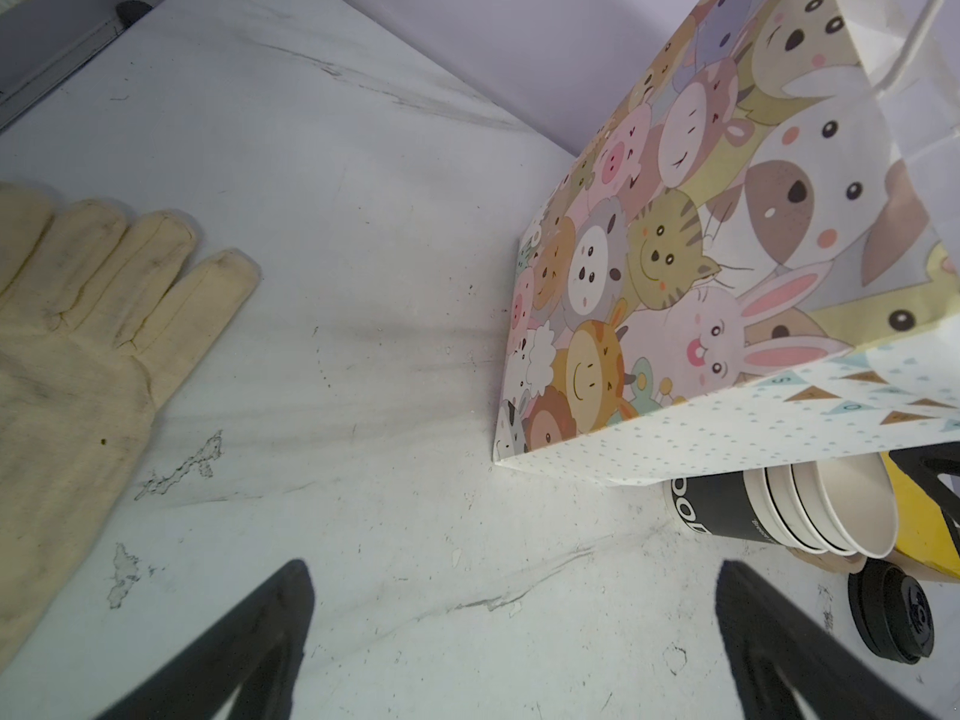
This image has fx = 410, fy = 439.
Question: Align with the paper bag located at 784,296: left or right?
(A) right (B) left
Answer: (A)

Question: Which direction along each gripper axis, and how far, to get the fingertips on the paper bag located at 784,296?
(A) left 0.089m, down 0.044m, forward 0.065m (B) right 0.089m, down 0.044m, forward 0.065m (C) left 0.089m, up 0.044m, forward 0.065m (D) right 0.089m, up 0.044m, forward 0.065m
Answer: (D)

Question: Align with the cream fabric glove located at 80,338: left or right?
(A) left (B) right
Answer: (A)

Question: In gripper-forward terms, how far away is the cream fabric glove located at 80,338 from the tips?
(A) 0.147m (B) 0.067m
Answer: (A)

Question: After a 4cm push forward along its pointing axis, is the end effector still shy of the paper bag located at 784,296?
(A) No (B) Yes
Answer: (B)

